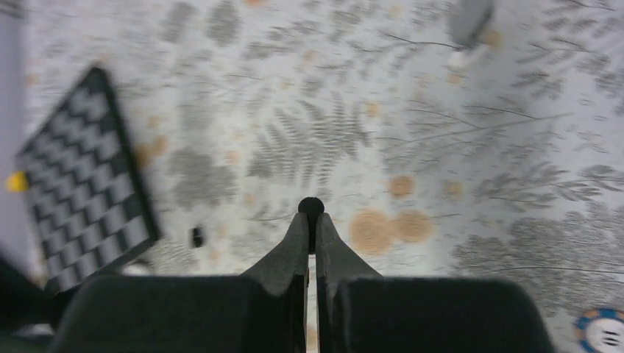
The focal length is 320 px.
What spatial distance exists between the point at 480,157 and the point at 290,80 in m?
0.21

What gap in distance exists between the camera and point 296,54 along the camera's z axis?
356mm

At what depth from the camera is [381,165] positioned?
12.29 inches

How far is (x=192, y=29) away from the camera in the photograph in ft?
1.42

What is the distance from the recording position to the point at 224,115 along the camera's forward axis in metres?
0.41

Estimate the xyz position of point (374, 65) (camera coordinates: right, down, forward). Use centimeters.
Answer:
(5.9, -11.3, 31.4)

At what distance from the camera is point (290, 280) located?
0.239ft

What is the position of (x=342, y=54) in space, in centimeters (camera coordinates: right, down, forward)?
(2.9, -13.0, 33.0)

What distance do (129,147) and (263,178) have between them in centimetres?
25.9

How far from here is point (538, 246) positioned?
0.25m

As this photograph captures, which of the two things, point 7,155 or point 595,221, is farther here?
point 7,155

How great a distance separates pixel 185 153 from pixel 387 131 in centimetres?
28.2

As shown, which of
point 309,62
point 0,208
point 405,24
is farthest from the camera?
point 0,208

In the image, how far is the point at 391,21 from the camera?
0.31 metres

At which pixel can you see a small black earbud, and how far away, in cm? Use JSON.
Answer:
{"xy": [310, 205], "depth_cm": 14.7}

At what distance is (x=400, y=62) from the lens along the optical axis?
0.30 metres

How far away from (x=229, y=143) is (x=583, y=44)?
357 millimetres

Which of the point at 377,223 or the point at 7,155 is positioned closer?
the point at 377,223
